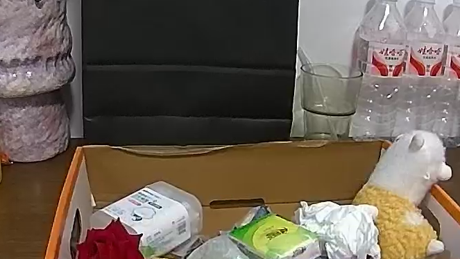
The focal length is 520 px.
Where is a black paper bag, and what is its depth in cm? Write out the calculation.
Position in the image: (190, 17)
Opposite edges: (80, 12), (297, 19)
Apparent size = sqrt((297 - 80)^2 + (19 - 12)^2) = 217 px
Actual size ≈ 25.6 cm
Distance = focal length * actual size / apparent size = 520 * 25.6 / 217 = 61.3 cm
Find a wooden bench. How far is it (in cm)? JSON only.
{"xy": [16, 216], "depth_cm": 54.2}
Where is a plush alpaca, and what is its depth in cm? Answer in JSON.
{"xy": [405, 201], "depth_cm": 43.0}
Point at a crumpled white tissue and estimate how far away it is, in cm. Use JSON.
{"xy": [343, 232], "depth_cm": 41.3}
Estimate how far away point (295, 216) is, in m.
0.463
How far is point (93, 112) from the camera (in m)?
0.633
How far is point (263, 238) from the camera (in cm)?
42.0
